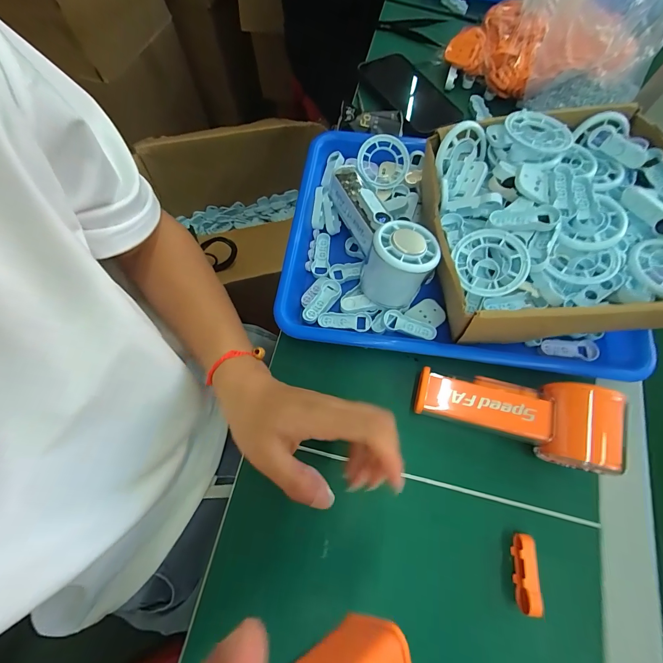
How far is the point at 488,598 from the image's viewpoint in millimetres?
255

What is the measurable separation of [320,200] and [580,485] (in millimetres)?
353

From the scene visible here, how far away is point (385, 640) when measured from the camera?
0.517 ft

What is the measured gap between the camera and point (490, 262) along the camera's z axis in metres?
0.261

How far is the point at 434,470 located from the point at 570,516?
0.363 feet

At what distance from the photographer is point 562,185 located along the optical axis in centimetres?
26.8

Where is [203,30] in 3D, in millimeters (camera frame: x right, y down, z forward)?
(-423, -999, 1093)

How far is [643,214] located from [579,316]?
0.116 metres

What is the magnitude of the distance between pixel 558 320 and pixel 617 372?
0.095m

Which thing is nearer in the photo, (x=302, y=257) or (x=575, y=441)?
(x=575, y=441)

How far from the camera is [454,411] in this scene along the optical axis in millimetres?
270

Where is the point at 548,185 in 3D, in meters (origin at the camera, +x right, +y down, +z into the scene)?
(0.179, -0.121, 0.271)

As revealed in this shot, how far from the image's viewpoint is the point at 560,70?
35.9 centimetres

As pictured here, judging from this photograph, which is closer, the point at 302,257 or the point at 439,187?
the point at 439,187

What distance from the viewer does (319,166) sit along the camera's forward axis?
386mm

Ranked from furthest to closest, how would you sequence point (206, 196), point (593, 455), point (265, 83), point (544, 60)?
point (265, 83) > point (206, 196) > point (544, 60) > point (593, 455)

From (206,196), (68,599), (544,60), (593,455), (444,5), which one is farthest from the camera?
(206,196)

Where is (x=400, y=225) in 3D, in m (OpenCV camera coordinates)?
(0.059, -0.091, 0.284)

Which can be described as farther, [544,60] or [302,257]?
[544,60]

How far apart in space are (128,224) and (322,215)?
18.3 centimetres

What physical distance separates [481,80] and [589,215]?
0.273m

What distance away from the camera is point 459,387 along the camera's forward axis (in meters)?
0.270

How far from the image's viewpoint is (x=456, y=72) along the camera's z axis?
0.418 m
